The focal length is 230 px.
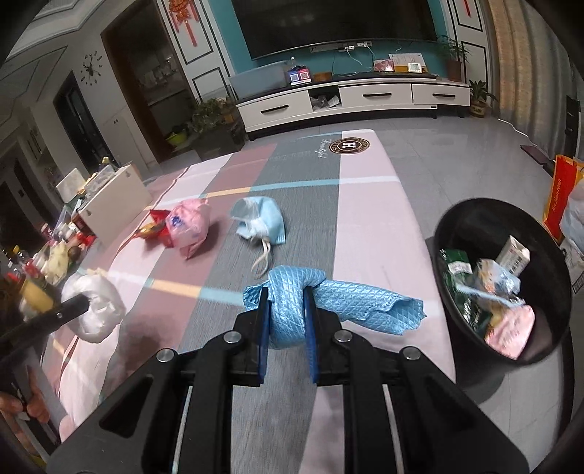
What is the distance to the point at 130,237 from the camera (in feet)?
1.341

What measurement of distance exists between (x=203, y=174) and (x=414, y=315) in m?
0.528

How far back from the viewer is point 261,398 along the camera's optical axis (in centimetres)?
15.3

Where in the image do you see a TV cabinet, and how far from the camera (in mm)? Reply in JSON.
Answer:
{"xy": [350, 98], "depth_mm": 1467}

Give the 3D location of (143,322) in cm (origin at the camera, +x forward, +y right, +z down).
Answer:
(23.9, -19.5, 11.4)

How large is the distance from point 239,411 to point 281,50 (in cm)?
213.2

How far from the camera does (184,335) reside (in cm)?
21.5

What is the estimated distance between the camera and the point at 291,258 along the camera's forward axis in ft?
0.834

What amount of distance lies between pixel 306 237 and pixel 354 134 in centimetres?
31.4

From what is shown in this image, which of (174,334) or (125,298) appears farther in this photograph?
(125,298)

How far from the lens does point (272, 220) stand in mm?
272

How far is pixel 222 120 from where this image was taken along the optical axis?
1.816 meters

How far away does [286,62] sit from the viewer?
1.405 m

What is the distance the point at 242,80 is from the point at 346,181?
175.2 centimetres

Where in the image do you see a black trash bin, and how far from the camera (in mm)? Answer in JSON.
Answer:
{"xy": [460, 233], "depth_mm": 237}

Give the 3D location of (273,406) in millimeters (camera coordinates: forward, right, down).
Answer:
(146, -12, 139)

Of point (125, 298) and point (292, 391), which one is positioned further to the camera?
point (125, 298)

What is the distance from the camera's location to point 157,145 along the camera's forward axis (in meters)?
2.429

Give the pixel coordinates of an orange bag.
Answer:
(560, 190)

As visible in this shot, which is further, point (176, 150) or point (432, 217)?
point (176, 150)

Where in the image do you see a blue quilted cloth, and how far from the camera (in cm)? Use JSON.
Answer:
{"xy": [350, 303], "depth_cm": 12.2}
